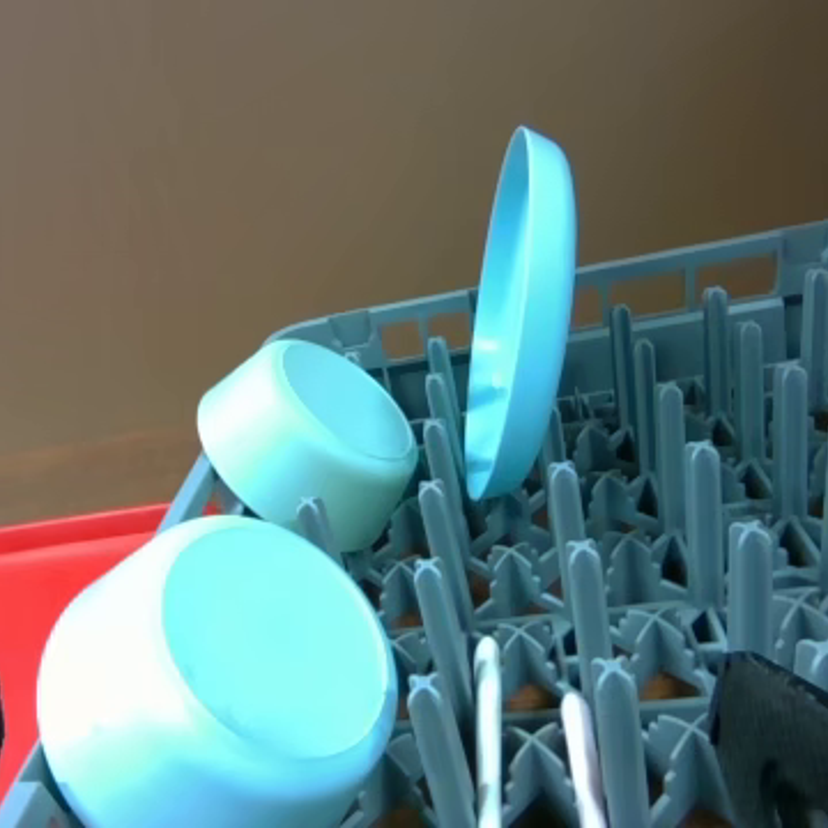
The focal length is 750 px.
Query: Alignment to the cup near x=217, y=691, two components please: lateral and vertical. In centimeters, please.
Result: 3.8 to the left; 8.2 down
Query: Check the distance from my fingertips to the light blue bowl near x=525, y=302. In centimeters, please. Number only.
Result: 21.9
Query: How far forward along the gripper's pointing direction does the cup near x=217, y=691 sit relative to the gripper's fingertips? In centimeters, please. Number only.
Result: 8.1
